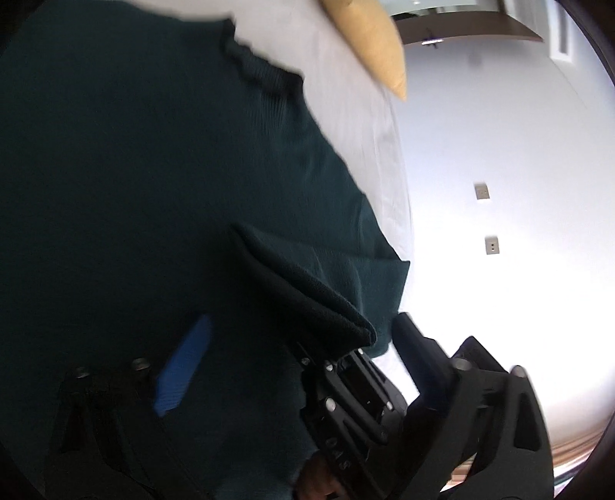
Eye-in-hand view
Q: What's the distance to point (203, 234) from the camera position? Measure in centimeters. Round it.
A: 11 centimeters
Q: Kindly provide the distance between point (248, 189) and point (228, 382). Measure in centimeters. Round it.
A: 12 centimeters
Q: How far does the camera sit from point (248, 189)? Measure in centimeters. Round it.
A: 14 centimeters
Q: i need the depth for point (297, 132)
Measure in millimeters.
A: 181 millimeters
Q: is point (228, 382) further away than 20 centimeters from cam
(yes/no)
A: no
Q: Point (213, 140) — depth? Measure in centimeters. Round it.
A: 11 centimeters
